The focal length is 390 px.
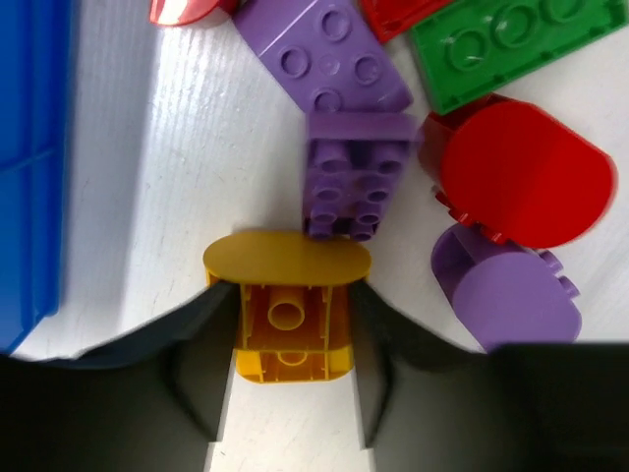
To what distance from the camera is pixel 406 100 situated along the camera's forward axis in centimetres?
13.0

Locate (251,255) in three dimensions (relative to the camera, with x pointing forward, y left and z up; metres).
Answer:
(0.145, 0.021, -0.006)

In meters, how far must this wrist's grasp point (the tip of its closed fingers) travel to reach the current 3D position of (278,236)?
0.022

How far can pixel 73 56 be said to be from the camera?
135mm

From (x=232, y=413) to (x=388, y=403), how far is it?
0.177 meters

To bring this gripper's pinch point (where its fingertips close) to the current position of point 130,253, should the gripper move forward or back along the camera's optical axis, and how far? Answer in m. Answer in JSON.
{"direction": "forward", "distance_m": 0.023}

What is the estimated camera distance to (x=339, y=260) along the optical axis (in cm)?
14.2

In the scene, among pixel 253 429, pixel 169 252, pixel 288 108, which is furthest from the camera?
pixel 253 429

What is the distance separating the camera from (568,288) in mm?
149

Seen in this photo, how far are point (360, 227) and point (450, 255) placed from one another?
0.049 m

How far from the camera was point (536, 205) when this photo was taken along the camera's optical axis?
13.0cm

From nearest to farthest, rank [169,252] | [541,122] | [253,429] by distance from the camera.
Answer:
[541,122] → [169,252] → [253,429]

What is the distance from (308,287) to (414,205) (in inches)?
2.34

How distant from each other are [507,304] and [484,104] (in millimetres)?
76

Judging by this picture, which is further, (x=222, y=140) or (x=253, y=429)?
(x=253, y=429)

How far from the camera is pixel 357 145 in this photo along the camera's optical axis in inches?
4.45

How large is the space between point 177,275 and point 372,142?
0.113m

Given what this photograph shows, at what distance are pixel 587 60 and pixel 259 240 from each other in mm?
138

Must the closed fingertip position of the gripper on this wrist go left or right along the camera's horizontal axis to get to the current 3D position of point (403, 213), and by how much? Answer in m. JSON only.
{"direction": "right", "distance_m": 0.047}

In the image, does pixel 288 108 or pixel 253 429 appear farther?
pixel 253 429

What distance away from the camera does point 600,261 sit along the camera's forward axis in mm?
177

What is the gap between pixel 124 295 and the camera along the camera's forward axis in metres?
0.184

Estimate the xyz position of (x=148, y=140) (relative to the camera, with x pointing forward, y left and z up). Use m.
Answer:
(0.150, 0.062, 0.039)

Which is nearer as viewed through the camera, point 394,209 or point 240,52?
point 240,52

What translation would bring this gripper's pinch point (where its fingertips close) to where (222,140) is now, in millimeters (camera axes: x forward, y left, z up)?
(1, 28, 55)

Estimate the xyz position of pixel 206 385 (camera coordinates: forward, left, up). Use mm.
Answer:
(99, 26, -38)

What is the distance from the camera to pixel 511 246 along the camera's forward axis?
0.462 feet
